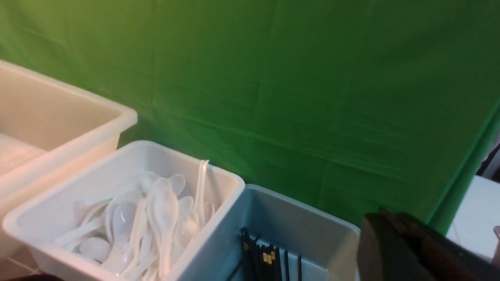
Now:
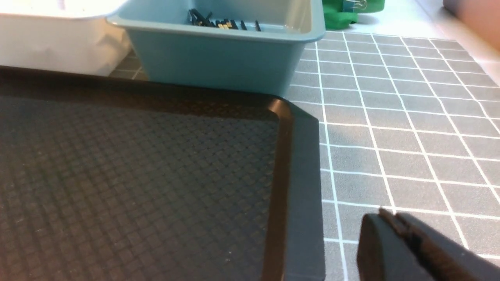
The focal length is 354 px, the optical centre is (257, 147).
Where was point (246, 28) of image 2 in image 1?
[288, 263]
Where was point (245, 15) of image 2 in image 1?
[293, 247]
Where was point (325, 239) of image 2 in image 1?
out of view
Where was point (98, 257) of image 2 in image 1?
out of view
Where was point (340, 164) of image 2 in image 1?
out of view
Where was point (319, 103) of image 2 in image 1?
out of view
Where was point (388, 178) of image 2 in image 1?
out of view
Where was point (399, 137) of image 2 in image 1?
out of view
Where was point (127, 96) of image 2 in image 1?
out of view
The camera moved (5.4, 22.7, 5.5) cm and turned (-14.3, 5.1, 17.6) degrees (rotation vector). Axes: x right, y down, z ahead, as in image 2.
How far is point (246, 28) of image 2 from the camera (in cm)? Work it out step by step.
In image 1: (288, 263)
Lens distortion: small
With the camera's turn undone = (288, 263) rotated by (14.3, -5.1, -17.6) degrees = (275, 162)
Disparity in y = 162 - 28 = 134 px
Pixels from centre = 162 - 147 = 15 px
Depth = (focal length * move down - pixels from centre * move ahead) / disparity = (354 * 22.7 - 15 * 5.5) / 134 = (8035.8 - 82.5) / 134 = 7953.3 / 134 = 59.4 cm
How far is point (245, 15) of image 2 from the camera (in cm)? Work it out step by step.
In image 1: (293, 247)
Lens distortion: small
With the camera's turn undone = (293, 247) rotated by (14.3, -5.1, -17.6) degrees = (275, 147)
Disparity in y = 147 - 15 = 132 px
Pixels from centre = 147 - 147 = 0 px
Depth = (focal length * move down - pixels from centre * move ahead) / disparity = (354 * 22.7 - 0 * 5.5) / 132 = (8035.8 - 0) / 132 = 8035.8 / 132 = 60.9 cm
